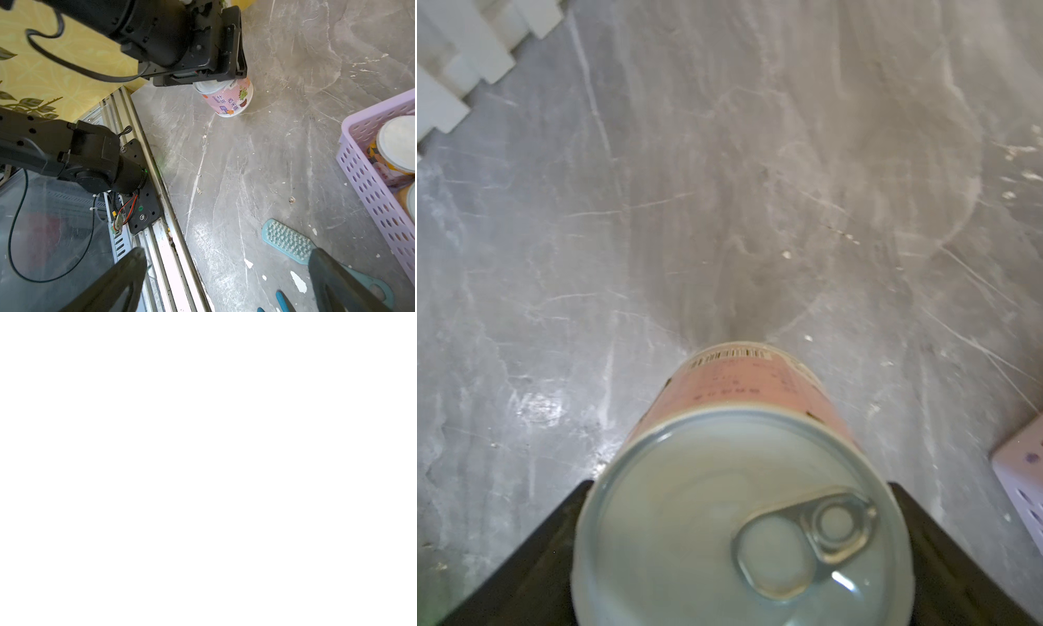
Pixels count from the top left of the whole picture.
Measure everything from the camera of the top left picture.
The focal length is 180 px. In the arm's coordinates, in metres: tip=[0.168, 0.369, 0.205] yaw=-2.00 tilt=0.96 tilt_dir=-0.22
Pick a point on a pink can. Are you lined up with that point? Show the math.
Pink can: pixel (225, 99)
Where the gripper would land if lowered straight down: (261, 254)
Gap right in the image ≈ -0.023 m
Gap up in the image ≈ 0.187 m
Image right, in the arm's axes = (cos(yaw), sin(yaw)) = (cos(-2.00), sin(-2.00)) = (-0.416, -0.909)
Image up, in the arm's axes = (-sin(yaw), cos(yaw)) = (0.909, -0.416)
Move = gap right × image right + gap up × image up = -0.023 × (-0.416, -0.909) + 0.187 × (0.909, -0.416) = (0.180, -0.057) m
Target = tip + move = (0.168, 0.369) + (0.180, -0.057) = (0.348, 0.312) m
Distance to move = √(0.180² + (-0.057)²) = 0.189 m
Lined up (within 0.02 m)? 0.189 ≥ 0.02, so no
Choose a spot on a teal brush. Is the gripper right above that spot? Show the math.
Teal brush: pixel (288, 240)
Where the gripper would land if lowered straight down: (261, 254)
Gap right in the image ≈ 0.041 m
Gap up in the image ≈ 0.018 m
Image right, in the arm's axes = (cos(yaw), sin(yaw)) = (cos(-2.00), sin(-2.00)) = (-0.416, -0.909)
Image up, in the arm's axes = (-sin(yaw), cos(yaw)) = (0.909, -0.416)
Move = gap right × image right + gap up × image up = 0.041 × (-0.416, -0.909) + 0.018 × (0.909, -0.416) = (-0.001, -0.045) m
Target = tip + move = (0.168, 0.369) + (-0.001, -0.045) = (0.167, 0.324) m
Distance to move = √((-0.001)² + (-0.045)²) = 0.045 m
Lined up (within 0.02 m)? 0.045 ≥ 0.02, so no
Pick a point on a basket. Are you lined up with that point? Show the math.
Basket: pixel (374, 194)
Where the gripper would land if lowered straight down: (261, 254)
Gap right in the image ≈ 0.145 m
Gap up in the image ≈ 0.062 m
Image right, in the arm's axes = (cos(yaw), sin(yaw)) = (cos(-2.00), sin(-2.00)) = (-0.416, -0.909)
Image up, in the arm's axes = (-sin(yaw), cos(yaw)) = (0.909, -0.416)
Move = gap right × image right + gap up × image up = 0.145 × (-0.416, -0.909) + 0.062 × (0.909, -0.416) = (-0.004, -0.158) m
Target = tip + move = (0.168, 0.369) + (-0.004, -0.158) = (0.164, 0.211) m
Distance to move = √((-0.004)² + (-0.158)²) = 0.158 m
Lined up (within 0.02 m)? 0.158 ≥ 0.02, so no
